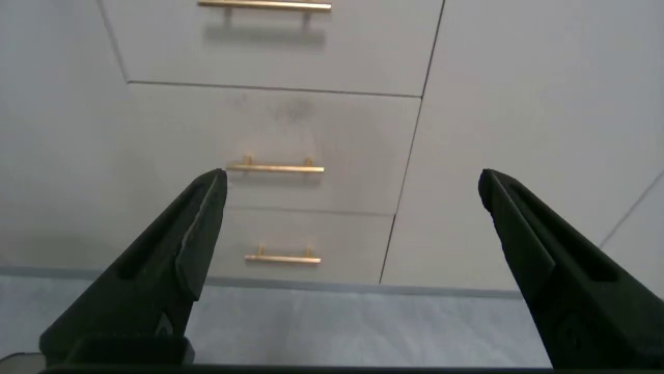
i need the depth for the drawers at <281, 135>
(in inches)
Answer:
around 19.6 in
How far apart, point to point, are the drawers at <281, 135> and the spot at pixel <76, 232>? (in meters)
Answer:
around 0.483 m
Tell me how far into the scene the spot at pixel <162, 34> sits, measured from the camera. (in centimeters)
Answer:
around 40.4 cm
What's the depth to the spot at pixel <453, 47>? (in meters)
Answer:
around 0.406 m
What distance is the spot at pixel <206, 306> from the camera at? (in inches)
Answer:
around 28.1 in
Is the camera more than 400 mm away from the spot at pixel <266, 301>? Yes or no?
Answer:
yes
